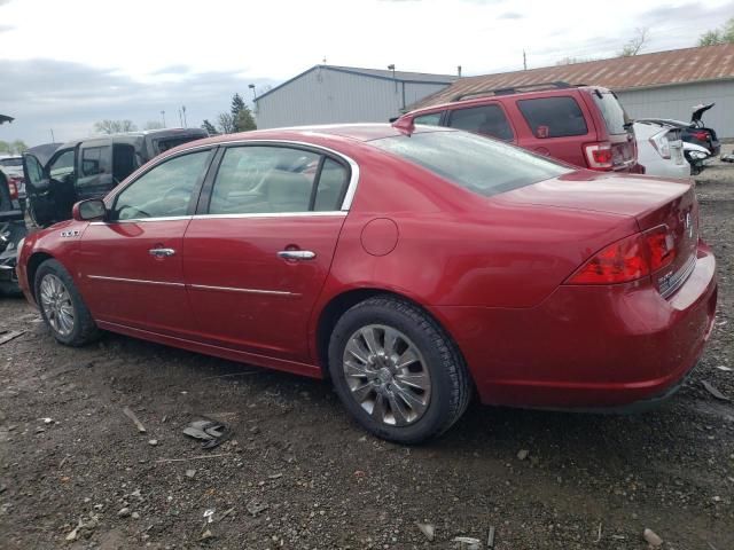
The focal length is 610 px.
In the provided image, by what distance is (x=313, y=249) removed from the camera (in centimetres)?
300

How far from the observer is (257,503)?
2.62m

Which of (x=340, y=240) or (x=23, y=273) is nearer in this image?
(x=340, y=240)

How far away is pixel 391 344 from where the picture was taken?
2.84m

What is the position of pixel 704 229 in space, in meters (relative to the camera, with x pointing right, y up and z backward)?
(4.17, 0.56, -7.53)

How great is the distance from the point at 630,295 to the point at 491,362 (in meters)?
0.62

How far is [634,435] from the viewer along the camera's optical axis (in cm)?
287

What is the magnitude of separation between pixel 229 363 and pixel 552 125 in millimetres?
4511

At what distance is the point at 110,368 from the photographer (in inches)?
169

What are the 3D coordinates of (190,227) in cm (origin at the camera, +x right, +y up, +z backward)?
(-104, 28, -361)

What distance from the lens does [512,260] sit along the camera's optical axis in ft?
8.02

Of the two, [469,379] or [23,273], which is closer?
[469,379]

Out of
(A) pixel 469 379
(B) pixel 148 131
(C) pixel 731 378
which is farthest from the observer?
(B) pixel 148 131

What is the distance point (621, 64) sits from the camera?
1198 inches

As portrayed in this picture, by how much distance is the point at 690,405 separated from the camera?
311 centimetres

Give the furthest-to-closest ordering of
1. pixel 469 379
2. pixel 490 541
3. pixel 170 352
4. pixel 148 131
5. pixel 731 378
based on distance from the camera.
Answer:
pixel 148 131 → pixel 170 352 → pixel 731 378 → pixel 469 379 → pixel 490 541

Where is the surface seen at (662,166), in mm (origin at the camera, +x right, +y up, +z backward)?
(4215, 1547, -8703)

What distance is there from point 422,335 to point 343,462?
2.43 feet

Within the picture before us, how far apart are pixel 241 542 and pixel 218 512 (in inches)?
9.3

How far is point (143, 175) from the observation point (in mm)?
4172

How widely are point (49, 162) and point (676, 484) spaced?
984 cm

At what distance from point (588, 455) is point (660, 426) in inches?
17.5

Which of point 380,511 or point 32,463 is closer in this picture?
point 380,511
